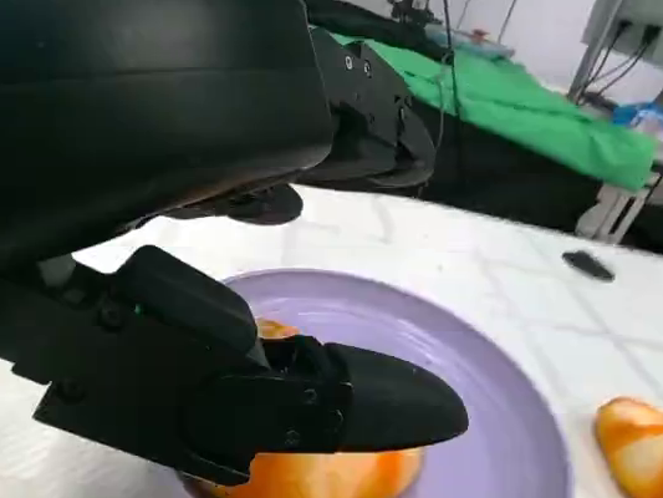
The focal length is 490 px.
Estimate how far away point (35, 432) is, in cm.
19.5
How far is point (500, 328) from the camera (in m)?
0.364
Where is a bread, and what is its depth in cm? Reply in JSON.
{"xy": [311, 479], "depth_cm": 17.4}
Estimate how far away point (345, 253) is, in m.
0.400
